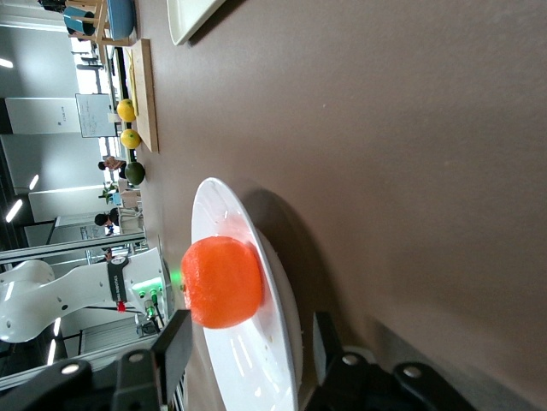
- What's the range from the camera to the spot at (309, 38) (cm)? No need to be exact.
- approximately 17 centimetres
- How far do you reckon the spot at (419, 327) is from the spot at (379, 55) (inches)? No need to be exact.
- approximately 4 inches
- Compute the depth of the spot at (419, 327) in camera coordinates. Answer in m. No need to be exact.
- approximately 0.13 metres
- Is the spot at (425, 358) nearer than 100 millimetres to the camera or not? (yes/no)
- no
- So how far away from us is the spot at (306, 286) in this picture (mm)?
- approximately 211 millimetres
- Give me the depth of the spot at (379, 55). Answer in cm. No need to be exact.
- approximately 13 centimetres
